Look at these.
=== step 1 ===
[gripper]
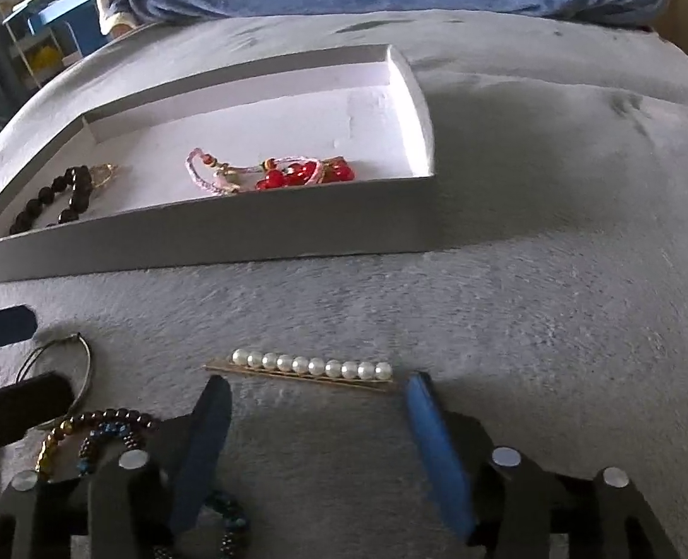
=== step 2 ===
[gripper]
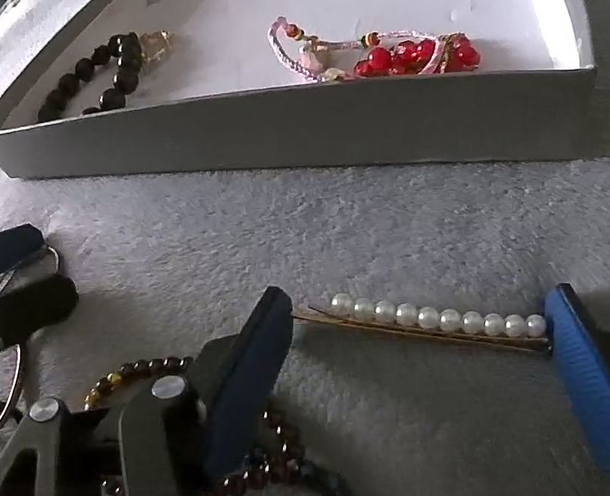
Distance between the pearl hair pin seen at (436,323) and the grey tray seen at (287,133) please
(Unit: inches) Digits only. 3.0
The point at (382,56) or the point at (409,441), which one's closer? point at (409,441)
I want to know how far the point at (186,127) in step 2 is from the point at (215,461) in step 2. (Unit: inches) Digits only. 4.5
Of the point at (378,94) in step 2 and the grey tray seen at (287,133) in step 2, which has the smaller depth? point at (378,94) in step 2
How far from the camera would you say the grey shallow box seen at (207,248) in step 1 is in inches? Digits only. 6.2
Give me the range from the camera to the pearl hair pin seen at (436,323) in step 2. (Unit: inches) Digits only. 4.4
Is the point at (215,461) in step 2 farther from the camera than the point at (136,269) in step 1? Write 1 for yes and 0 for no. 0
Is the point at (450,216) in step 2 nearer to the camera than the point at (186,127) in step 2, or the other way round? point at (450,216) in step 2
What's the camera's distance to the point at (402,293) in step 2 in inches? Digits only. 4.9
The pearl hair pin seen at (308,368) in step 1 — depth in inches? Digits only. 5.0
